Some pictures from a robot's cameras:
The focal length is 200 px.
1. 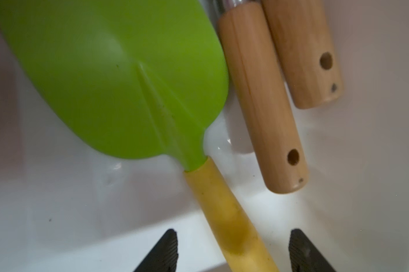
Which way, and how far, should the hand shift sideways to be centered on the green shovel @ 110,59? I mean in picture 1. left by 5.0 cm
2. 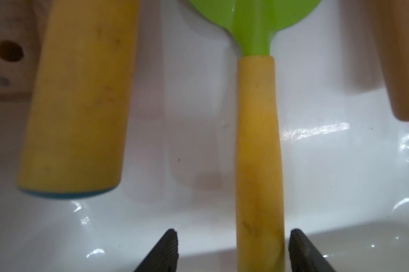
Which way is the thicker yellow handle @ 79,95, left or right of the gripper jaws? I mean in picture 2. left
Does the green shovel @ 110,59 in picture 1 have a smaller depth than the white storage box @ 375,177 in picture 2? yep
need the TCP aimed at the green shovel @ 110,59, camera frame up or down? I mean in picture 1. up
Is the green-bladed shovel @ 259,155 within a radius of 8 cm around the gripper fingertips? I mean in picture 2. yep
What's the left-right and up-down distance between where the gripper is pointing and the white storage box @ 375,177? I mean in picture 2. right by 8.3 cm, up by 1.5 cm
